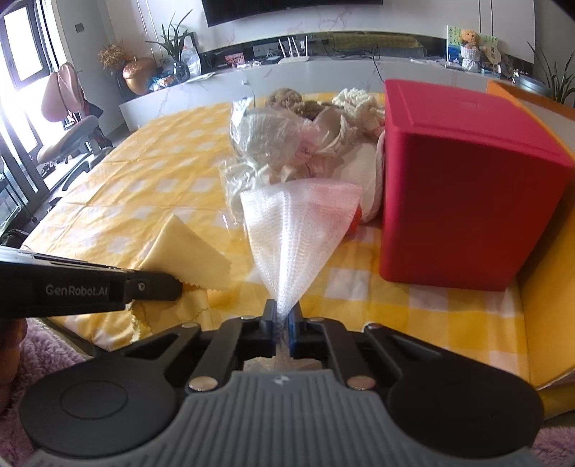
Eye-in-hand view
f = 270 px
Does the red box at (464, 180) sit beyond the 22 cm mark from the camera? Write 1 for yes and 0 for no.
0

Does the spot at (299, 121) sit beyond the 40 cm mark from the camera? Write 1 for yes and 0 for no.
0

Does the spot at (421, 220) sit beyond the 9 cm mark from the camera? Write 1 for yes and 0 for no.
1

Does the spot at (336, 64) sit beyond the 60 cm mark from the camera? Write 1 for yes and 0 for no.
1

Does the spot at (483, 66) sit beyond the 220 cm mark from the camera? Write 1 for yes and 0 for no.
0

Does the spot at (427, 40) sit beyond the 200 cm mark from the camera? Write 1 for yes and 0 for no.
0

